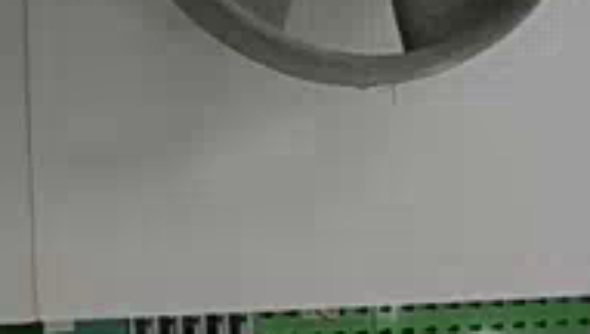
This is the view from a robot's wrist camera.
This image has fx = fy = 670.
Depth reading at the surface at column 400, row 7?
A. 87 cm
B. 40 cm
B
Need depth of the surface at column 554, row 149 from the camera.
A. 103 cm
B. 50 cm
B
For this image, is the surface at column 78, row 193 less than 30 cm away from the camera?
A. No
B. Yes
A
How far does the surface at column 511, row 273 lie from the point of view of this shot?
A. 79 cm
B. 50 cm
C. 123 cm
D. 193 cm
B
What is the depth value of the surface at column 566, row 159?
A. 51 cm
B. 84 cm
A
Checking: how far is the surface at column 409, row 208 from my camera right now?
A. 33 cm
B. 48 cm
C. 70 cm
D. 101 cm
B
